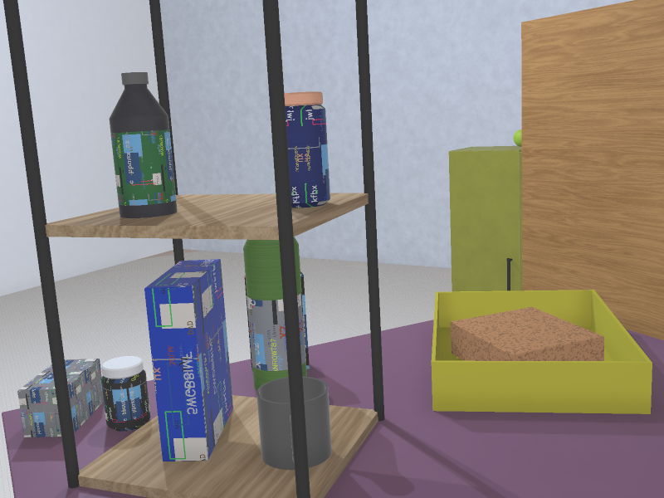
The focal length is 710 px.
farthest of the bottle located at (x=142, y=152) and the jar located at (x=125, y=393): The jar.
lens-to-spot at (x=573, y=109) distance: 1401 mm.
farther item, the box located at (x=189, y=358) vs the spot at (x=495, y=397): The spot at (x=495, y=397).
